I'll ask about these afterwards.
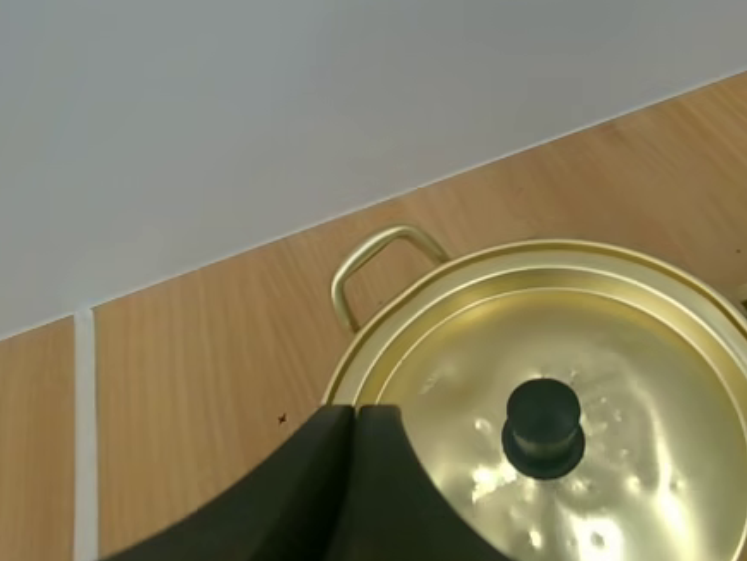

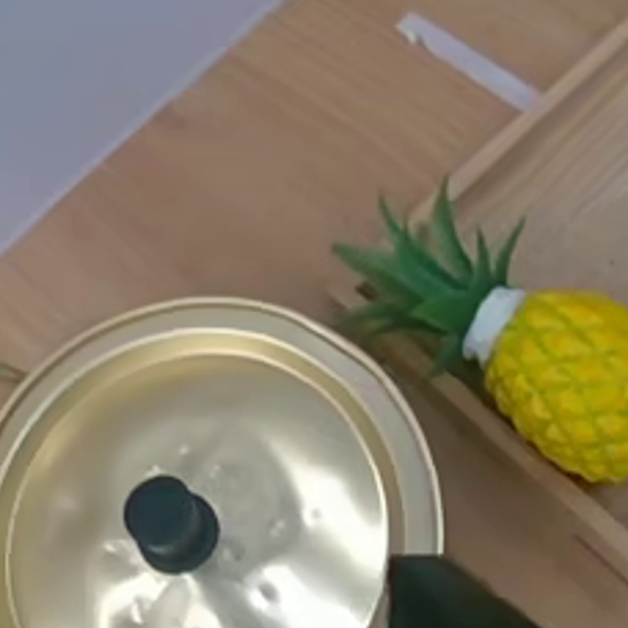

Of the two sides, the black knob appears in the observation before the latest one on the right.
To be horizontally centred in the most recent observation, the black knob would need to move right.
